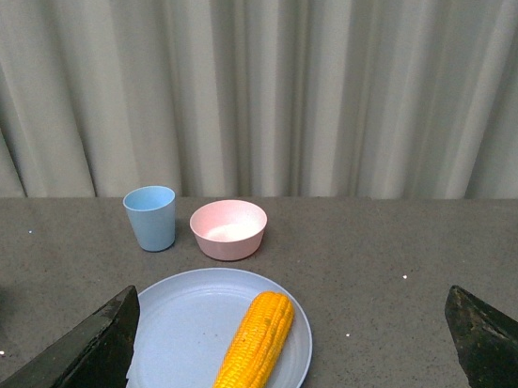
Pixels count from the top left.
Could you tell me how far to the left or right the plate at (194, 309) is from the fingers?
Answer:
Left by 84 millimetres.
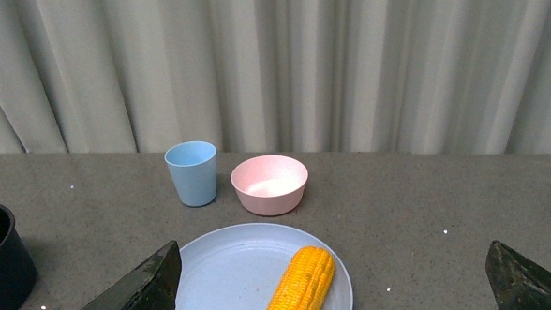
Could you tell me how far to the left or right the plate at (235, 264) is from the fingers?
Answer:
Left by 84 millimetres.
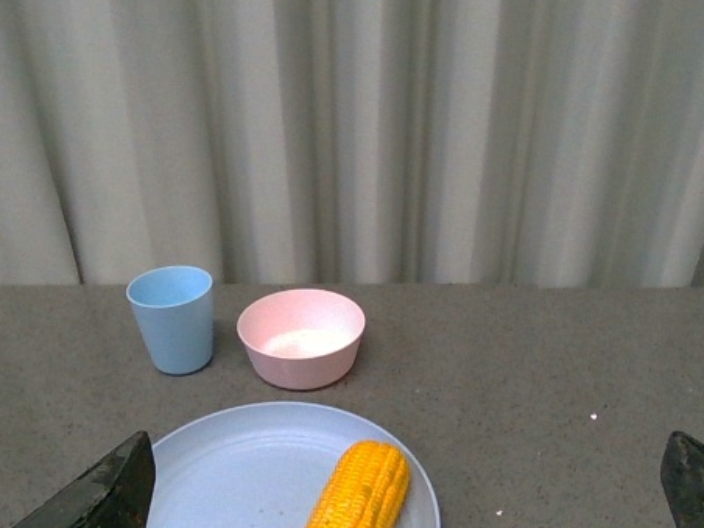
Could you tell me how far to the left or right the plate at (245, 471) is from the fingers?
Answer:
Left by 84 millimetres.
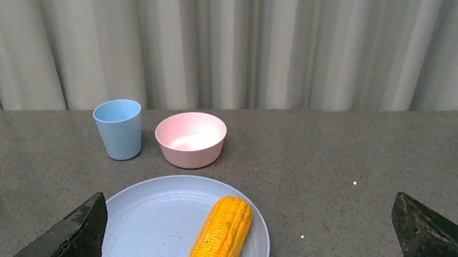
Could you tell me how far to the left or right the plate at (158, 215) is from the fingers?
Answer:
Left by 84 millimetres.
